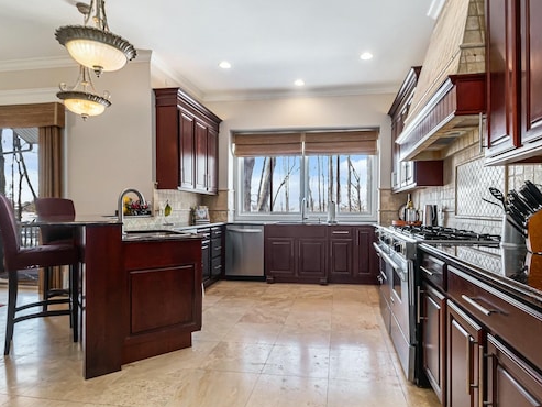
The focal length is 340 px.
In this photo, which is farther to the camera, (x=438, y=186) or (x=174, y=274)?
(x=438, y=186)

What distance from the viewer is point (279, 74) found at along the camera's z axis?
4736 millimetres

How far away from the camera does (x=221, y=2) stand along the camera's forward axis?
316 cm

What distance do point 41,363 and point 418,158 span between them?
12.3ft

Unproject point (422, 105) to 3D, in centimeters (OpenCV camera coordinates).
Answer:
(118, -76, 259)

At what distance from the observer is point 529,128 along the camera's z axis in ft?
4.61

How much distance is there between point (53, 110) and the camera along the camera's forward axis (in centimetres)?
441

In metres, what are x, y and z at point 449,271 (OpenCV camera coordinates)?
(0.83, 0.32, 1.52)

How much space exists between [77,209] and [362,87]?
428 cm

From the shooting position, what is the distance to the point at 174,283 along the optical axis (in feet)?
8.42

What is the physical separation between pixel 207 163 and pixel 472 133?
3.59 m

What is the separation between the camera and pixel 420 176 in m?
3.49

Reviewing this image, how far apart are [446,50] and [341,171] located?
3.28 meters

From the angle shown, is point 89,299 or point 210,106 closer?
point 89,299

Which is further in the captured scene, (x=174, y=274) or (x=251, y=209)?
(x=251, y=209)

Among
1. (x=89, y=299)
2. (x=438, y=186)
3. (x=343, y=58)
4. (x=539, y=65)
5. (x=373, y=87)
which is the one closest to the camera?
(x=539, y=65)

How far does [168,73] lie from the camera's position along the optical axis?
182 inches

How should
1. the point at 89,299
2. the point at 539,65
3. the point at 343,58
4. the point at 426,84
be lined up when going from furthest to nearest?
the point at 343,58, the point at 426,84, the point at 89,299, the point at 539,65

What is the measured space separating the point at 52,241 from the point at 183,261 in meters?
1.53

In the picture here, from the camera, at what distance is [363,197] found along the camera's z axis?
546cm

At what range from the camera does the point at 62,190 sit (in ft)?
14.5

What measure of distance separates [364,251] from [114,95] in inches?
151

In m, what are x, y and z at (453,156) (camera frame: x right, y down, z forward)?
(1.75, -0.44, 3.15)
